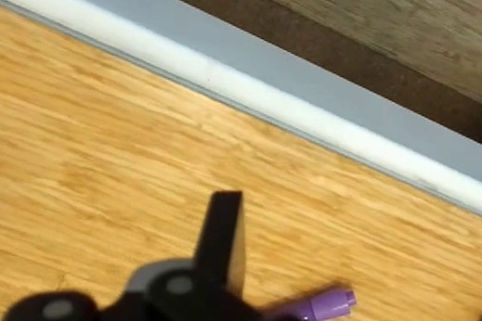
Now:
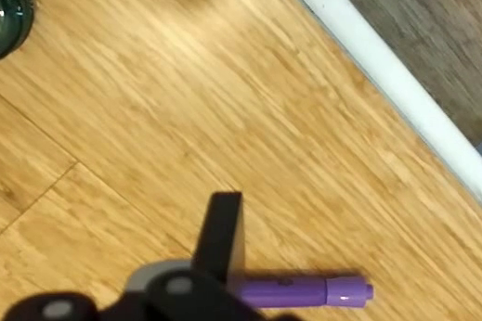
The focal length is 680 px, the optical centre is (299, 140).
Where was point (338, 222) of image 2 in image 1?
[302, 248]
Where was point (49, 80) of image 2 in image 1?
[14, 220]
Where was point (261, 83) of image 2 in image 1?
[183, 161]
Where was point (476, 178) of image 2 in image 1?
[410, 169]
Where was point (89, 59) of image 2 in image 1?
[38, 193]
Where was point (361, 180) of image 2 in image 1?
[305, 207]
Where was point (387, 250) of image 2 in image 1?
[356, 256]
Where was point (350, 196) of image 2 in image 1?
[302, 223]
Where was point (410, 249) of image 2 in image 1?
[376, 248]
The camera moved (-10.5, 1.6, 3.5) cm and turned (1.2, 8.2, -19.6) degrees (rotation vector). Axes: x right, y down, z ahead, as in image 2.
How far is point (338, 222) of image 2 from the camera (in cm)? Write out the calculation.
Same point in image 1: (302, 248)
Lens distortion: small
Without the rotation = (302, 248) rotated by (-1.2, -8.2, 19.6) degrees = (166, 242)
Disparity in x = 166 − 338 = -172 px
Pixels from centre = 166 − 299 = -133 px
Depth = (focal length × move right − pixels from centre × move ahead) / disparity = (680 × (-10.5) − (-133) × 3.5) / (-172) = (-7140 − (-465.5)) / (-172) = -6674.5 / (-172) = 38.8 cm
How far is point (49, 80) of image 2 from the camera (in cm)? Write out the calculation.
Same point in image 1: (14, 220)
Lens distortion: small
Without the rotation = (14, 220) rotated by (-1.2, -8.2, 19.6) degrees = (-121, 115)
Disparity in x = -121 − 49 = -170 px
Pixels from centre = -121 − 299 = -420 px
Depth = (focal length × move right − pixels from centre × move ahead) / disparity = (680 × (-10.5) − (-420) × 3.5) / (-170) = (-7140 − (-1470)) / (-170) = -5670 / (-170) = 33.4 cm
